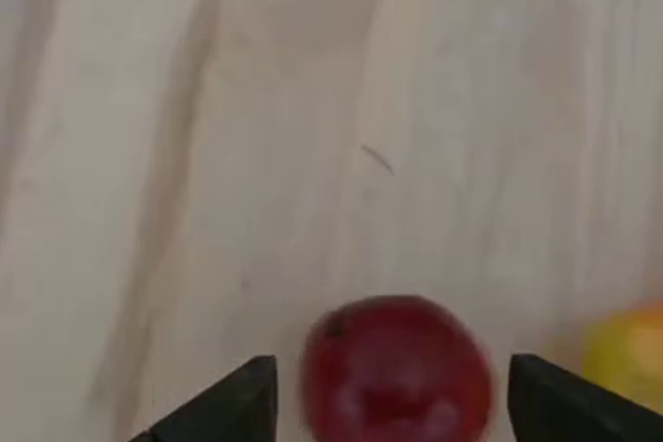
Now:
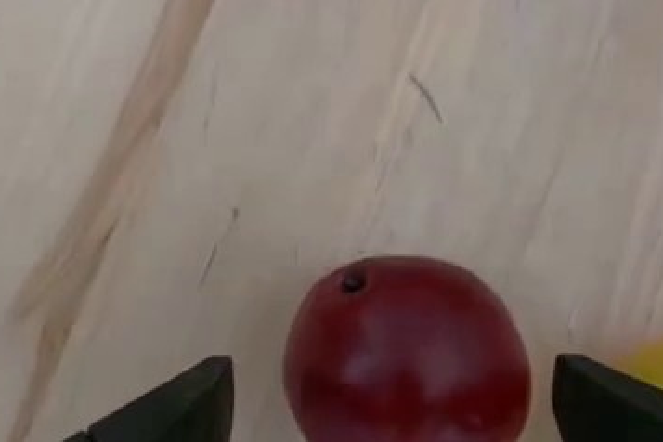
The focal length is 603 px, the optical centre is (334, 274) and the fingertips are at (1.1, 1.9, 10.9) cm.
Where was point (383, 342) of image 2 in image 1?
[366, 371]
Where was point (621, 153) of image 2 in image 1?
[554, 161]
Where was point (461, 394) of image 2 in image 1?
[434, 400]
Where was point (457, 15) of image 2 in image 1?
[390, 86]
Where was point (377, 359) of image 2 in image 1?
[363, 384]
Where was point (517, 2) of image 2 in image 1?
[436, 63]
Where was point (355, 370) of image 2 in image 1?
[347, 395]
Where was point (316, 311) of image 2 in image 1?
[314, 352]
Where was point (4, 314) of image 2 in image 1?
[84, 399]
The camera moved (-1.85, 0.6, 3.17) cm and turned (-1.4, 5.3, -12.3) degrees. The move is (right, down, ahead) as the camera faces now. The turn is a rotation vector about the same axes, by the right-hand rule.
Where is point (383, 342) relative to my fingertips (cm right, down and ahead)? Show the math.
Same point in image 1: (366, 371)
Lens distortion: small
Without the rotation = (366, 371) rotated by (1.4, -5.3, 12.3) degrees = (291, 355)
Shift in x = 291 - 383 = -92 px
Pixels from centre = 291 - 334 = -43 px
Depth = (focal length * move right - pixels from centre * move ahead) / shift = (603 * (-1.85) - (-43) * 3.17) / (-92) = (-1115.55 - (-136.31)) / (-92) = -979.24 / (-92) = 10.6 cm
Right of the camera = (x - centre x) * depth / focal length = (383 - 334) * 10.6 / 603 = 0.9 cm
Down from the camera = (y - centre y) * depth / focal length = (342 - 274) * 10.6 / 603 = 1.2 cm
Offset = (right, down, depth) - fingertips = (0.9, 1.2, 10.6) - (1.1, 1.9, 10.9) = (-0.2, -0.7, -0.3) cm
Would closing now pinch that exact spot? yes
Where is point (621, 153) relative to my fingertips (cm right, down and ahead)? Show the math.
Same point in image 1: (554, 161)
Lens distortion: small
Without the rotation = (554, 161) rotated by (1.4, -5.3, 12.3) degrees = (514, 192)
Shift in x = 514 - 621 = -107 px
Pixels from centre = 514 - 334 = 180 px
Depth = (focal length * move right - pixels from centre * move ahead) / shift = (603 * (-1.85) - 180 * 3.17) / (-107) = (-1115.55 - 570.6) / (-107) = -1686.15 / (-107) = 15.8 cm
Right of the camera = (x - centre x) * depth / focal length = (621 - 334) * 15.8 / 603 = 7.5 cm
Down from the camera = (y - centre y) * depth / focal length = (153 - 274) * 15.8 / 603 = -3.2 cm
Offset = (right, down, depth) - fingertips = (7.5, -3.2, 15.8) - (1.1, 1.9, 10.9) = (6.4, -5.1, 4.9) cm
Would closing now pinch that exact spot? no
